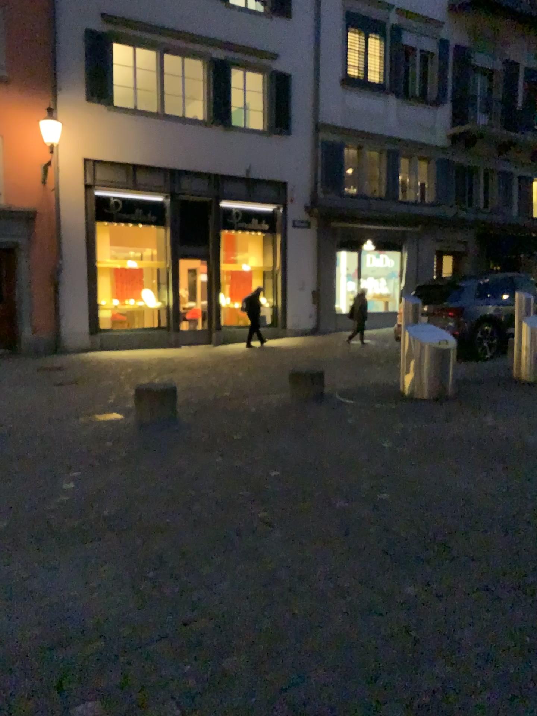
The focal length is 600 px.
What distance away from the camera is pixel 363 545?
3.21 meters

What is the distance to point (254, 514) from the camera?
3.76 meters

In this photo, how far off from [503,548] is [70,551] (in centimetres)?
230

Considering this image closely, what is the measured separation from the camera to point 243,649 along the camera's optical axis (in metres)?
2.27

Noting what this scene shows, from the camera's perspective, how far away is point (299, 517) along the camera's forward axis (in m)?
3.68

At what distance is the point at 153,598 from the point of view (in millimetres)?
2676

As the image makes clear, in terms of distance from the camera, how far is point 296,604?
2590 mm

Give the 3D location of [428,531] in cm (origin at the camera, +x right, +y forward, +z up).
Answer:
(90, 337, -102)

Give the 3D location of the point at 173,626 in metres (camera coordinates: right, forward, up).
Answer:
(-0.38, 2.44, -1.12)

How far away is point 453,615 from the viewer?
2469 mm

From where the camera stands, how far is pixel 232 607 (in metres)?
2.58

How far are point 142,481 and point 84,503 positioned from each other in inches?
23.1

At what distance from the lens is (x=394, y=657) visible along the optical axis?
2.19 m

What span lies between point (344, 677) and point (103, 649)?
0.92 metres

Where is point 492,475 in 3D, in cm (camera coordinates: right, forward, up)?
(162, 431, -90)
